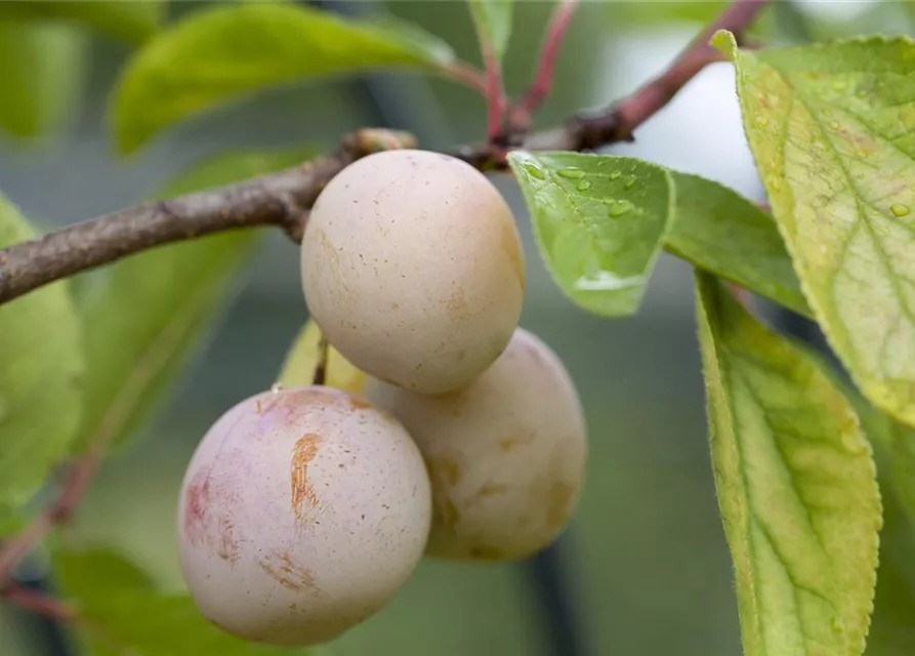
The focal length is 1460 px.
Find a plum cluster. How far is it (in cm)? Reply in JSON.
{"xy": [391, 433], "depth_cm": 18.0}
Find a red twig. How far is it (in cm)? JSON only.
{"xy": [493, 93], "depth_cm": 21.6}
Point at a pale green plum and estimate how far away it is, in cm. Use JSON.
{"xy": [300, 516], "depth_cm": 17.2}
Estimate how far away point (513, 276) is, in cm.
17.4
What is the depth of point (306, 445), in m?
0.174
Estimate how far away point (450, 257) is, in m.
0.170
